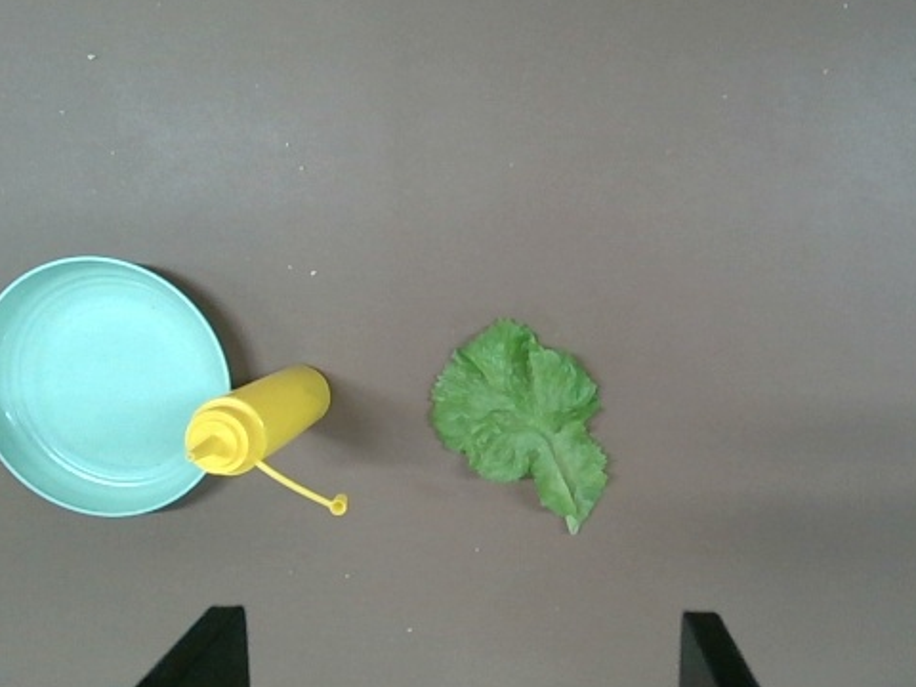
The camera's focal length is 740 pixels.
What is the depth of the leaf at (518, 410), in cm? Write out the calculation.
Actual size ≈ 14.2 cm
Edge pixels: (447, 366), (606, 465)
Apparent size = sqrt((606 - 447)^2 + (465 - 366)^2) = 187 px
Depth = focal length * actual size / apparent size = 740 * 14.2 / 187 = 56.2 cm
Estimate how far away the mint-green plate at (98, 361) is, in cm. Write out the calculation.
Actual size ≈ 19.7 cm
Edge pixels: (59, 503), (132, 264)
Apparent size = sqrt((132 - 59)^2 + (503 - 264)^2) = 250 px
Depth = focal length * actual size / apparent size = 740 * 19.7 / 250 = 58.3 cm
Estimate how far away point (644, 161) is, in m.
0.534
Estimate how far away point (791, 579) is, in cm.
57.6
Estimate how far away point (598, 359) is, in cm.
55.7
